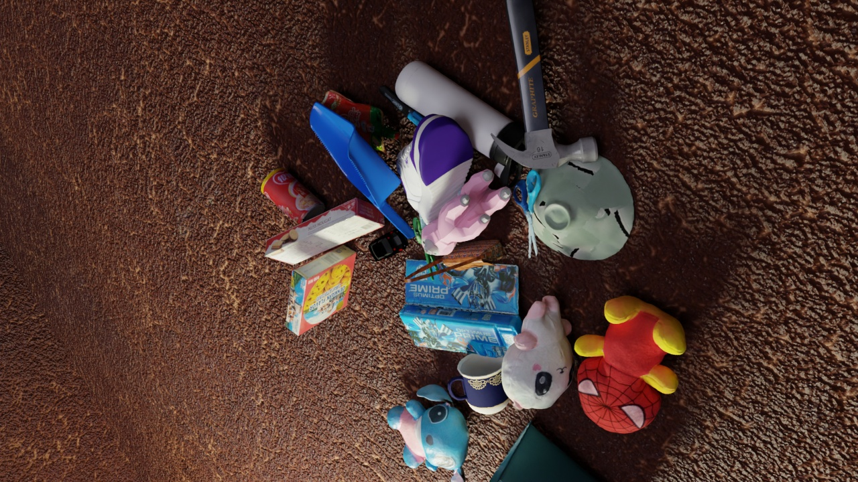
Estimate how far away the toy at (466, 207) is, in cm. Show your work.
Opposite edges: (493, 175), (423, 248)
Actual size across the line of sight ≈ 15.5 cm
Size in the image = √((493 − 423)² + (248 − 175)²) = 101 px
Focal length ≈ 620 px
Distance = focal length × actual size ÷ size in the image = 620 × 15.5 ÷ 101 = 95.1 cm
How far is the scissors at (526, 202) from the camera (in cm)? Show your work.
Opposite edges: (531, 169), (527, 256)
Actual size across the line of sight ≈ 12.8 cm
Size in the image = √((531 − 527)² + (256 − 169)²) = 87 px
Distance = focal length × actual size ÷ size in the image = 620 × 12.8 ÷ 87 = 91.2 cm
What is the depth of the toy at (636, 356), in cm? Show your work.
Opposite edges: (628, 295), (628, 433)
Actual size across the line of sight ≈ 20.1 cm
Size in the image = 433 − 295 = 138 px
Distance = focal length × actual size ÷ size in the image = 620 × 20.1 ÷ 138 = 90.3 cm
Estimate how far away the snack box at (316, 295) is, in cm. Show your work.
Opposite edges: (354, 251), (289, 329)
Actual size across the line of sight ≈ 20.2 cm
Size in the image = √((354 − 289)² + (329 − 251)²) = 102 px
Distance = focal length × actual size ÷ size in the image = 620 × 20.2 ÷ 102 = 122.8 cm
